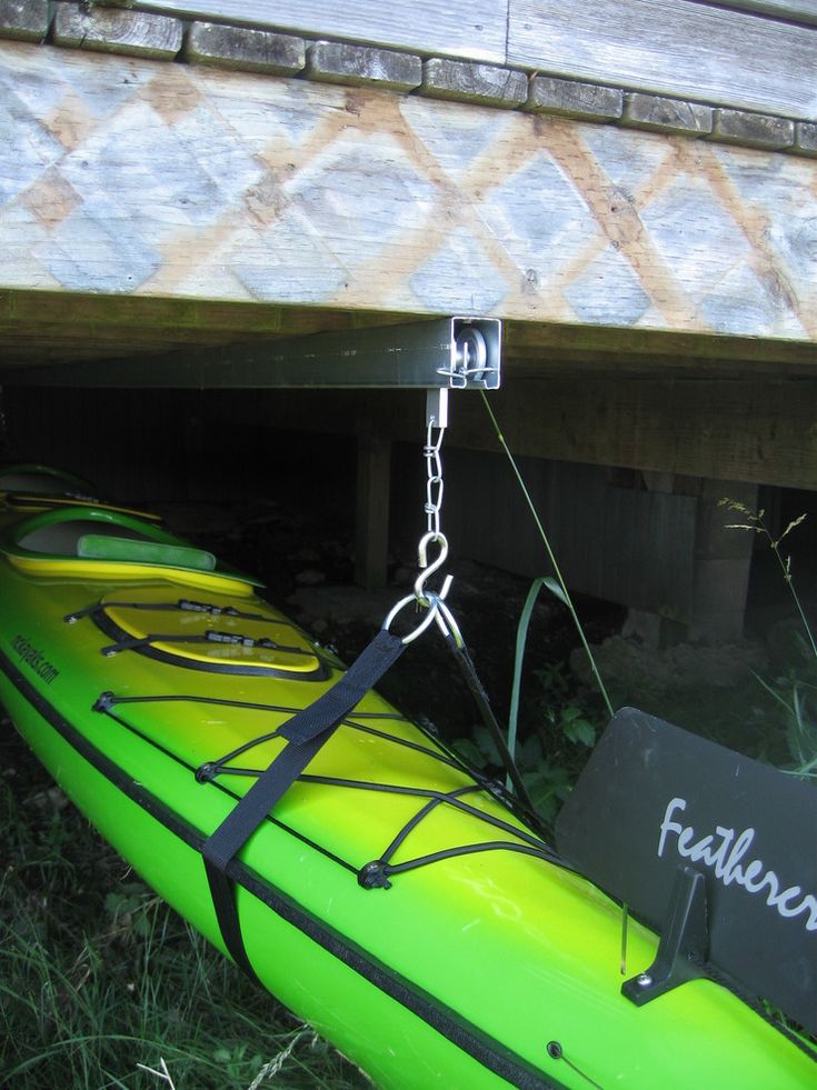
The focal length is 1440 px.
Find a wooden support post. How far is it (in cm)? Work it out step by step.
Pixel: (372, 508)
Edge pixels: (370, 421), (370, 588)
Apparent size = 588 - 421 = 167 px
True size ~ 45.5 cm
Distance = focal length * true size / apparent size = 1440 * 45.5 / 167 = 392.3 cm
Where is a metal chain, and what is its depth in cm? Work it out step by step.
Pixel: (434, 477)
Edge pixels: (432, 417), (434, 533)
Apparent size = sqrt((434 - 432)**2 + (533 - 417)**2) = 116 px
True size ~ 10.9 cm
Distance = focal length * true size / apparent size = 1440 * 10.9 / 116 = 135.3 cm
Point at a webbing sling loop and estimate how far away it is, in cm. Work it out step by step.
Pixel: (285, 776)
Edge pixels: (218, 922), (381, 629)
Apparent size = sqrt((381 - 218)**2 + (922 - 629)**2) = 335 px
True size ~ 33.2 cm
Distance = focal length * true size / apparent size = 1440 * 33.2 / 335 = 142.7 cm
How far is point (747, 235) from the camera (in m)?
1.365
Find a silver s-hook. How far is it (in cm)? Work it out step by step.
Pixel: (430, 567)
Edge pixels: (426, 606), (435, 530)
Apparent size = sqrt((435 - 426)**2 + (606 - 530)**2) = 77 px
True size ~ 7.0 cm
Distance = focal length * true size / apparent size = 1440 * 7.0 / 77 = 130.9 cm
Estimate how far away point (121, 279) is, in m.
1.185
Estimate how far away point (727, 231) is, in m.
1.358
